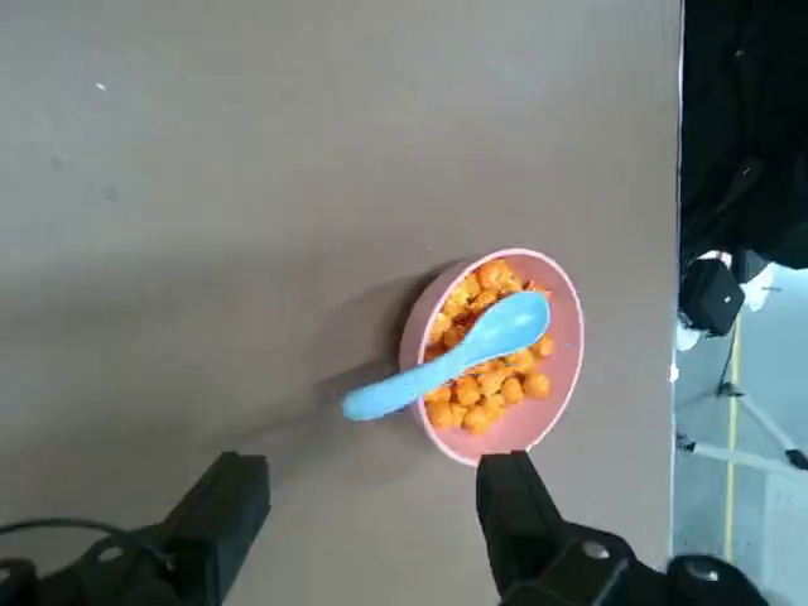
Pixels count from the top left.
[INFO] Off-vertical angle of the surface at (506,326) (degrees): 82
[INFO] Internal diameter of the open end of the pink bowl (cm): 13
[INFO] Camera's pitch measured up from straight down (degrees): 35
